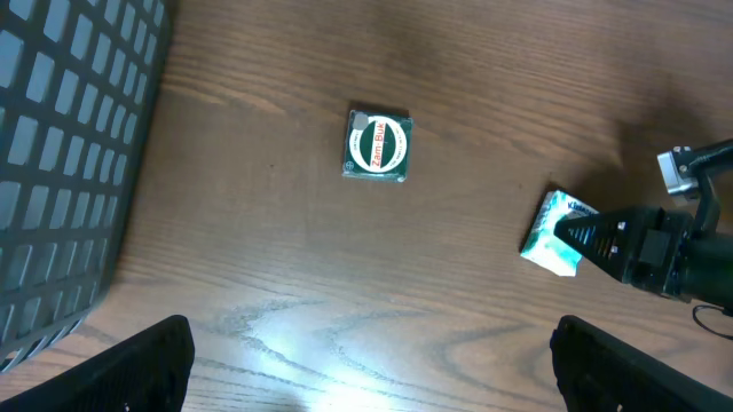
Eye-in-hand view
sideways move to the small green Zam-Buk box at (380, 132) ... 1.1 centimeters right
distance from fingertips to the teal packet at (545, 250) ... 33.0 centimeters
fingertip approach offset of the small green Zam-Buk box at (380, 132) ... 28.7 centimeters
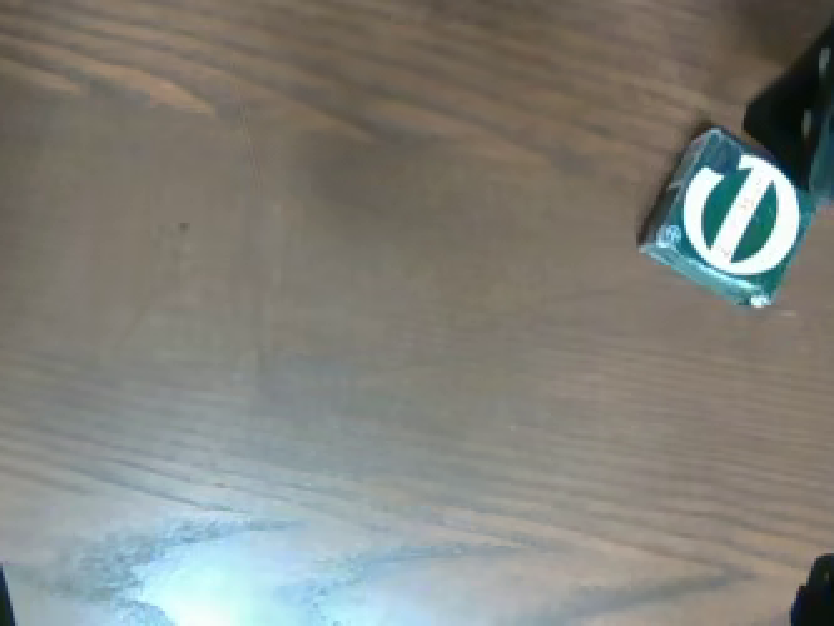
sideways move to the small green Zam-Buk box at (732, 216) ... 15.5 centimeters right
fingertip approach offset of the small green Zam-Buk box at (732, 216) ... 28.9 centimeters
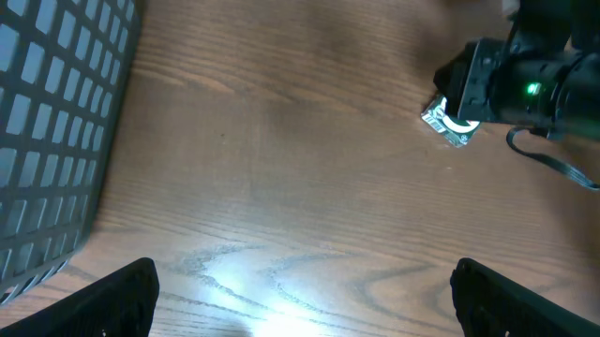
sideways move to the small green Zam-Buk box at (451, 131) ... 18.9 centimeters right
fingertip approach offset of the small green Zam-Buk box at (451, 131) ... 29.7 centimeters
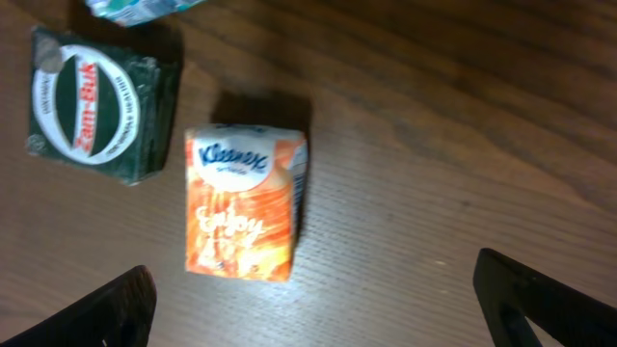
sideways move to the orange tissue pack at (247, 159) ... 2.6 centimeters left
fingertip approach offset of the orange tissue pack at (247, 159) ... 5.4 centimeters
